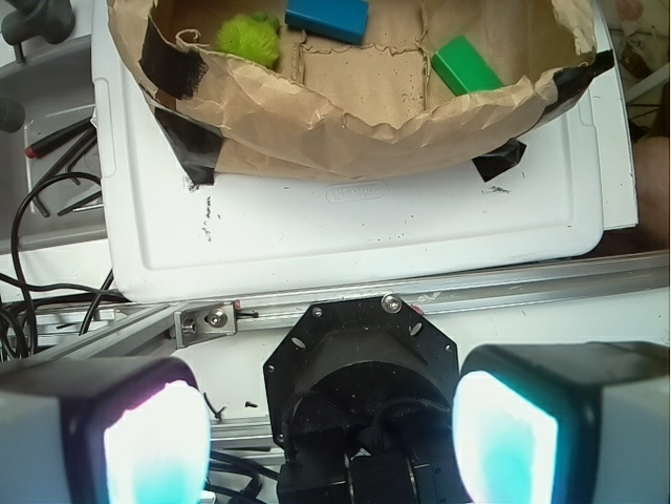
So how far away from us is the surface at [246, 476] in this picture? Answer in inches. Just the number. 11.1
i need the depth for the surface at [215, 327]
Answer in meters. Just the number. 0.285
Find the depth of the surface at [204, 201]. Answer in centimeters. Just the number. 29.5
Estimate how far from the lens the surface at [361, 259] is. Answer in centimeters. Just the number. 29.3
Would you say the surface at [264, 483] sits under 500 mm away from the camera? Yes
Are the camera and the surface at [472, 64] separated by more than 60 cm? No
